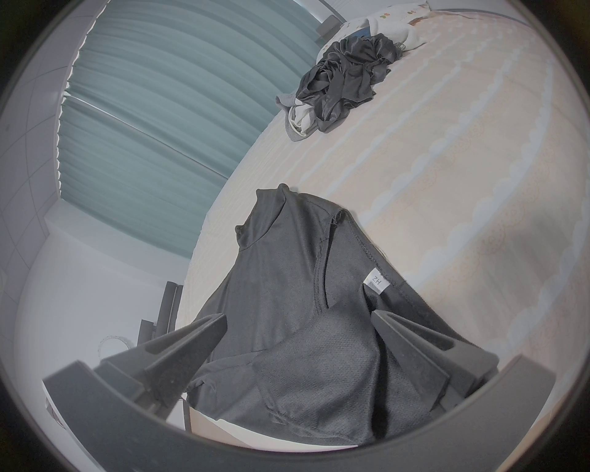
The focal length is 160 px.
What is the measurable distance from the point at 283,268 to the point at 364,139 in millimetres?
220

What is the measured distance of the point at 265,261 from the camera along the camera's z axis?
261 mm

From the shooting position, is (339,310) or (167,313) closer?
(339,310)

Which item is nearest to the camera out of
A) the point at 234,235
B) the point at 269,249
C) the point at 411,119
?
the point at 411,119

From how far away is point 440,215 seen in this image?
0.100 metres

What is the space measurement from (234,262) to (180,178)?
5.297ft

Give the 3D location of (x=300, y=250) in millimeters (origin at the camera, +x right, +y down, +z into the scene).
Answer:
(8, 18, 201)

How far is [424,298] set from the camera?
9.1 cm

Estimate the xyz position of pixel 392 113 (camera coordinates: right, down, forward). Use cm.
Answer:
(14.3, -17.9, 17.4)

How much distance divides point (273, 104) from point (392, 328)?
1631 mm

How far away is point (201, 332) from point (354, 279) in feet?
0.411

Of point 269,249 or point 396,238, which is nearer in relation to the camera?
point 396,238

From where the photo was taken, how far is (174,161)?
1268mm

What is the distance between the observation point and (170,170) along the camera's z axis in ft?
4.300

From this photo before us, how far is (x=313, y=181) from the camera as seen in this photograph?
254mm

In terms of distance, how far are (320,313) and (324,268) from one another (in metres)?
0.046

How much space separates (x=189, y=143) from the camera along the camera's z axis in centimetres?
120.3

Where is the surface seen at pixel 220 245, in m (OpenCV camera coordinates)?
(-0.270, 0.032, 0.550)

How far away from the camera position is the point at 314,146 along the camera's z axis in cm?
30.3

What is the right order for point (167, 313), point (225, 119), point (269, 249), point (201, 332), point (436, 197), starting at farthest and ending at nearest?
point (167, 313) > point (225, 119) > point (269, 249) > point (436, 197) > point (201, 332)

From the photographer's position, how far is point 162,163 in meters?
1.240

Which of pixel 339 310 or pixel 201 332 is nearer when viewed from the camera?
pixel 201 332

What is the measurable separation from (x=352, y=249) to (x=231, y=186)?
0.970 metres
